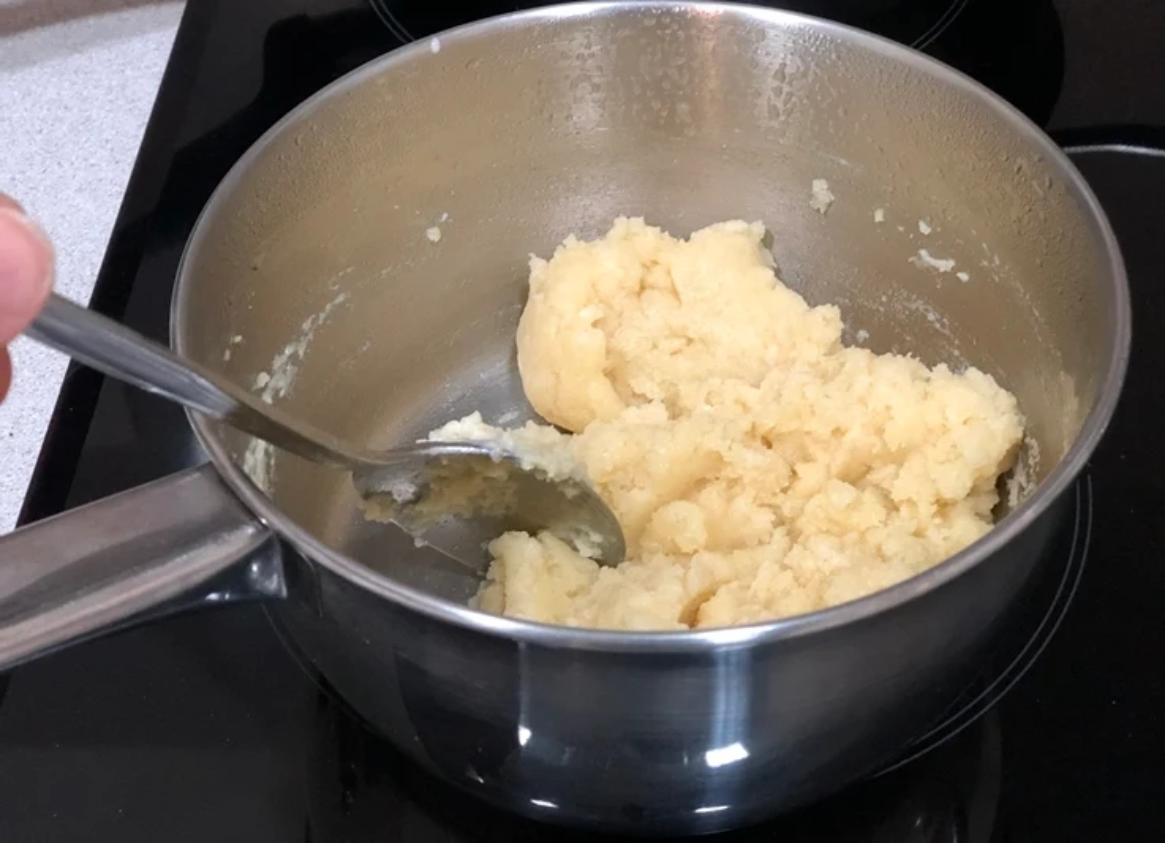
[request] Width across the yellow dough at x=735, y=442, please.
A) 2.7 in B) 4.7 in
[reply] B
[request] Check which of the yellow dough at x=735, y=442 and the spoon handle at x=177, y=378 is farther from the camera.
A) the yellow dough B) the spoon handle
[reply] A
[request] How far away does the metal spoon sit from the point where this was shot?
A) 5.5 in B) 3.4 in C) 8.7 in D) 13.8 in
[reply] D
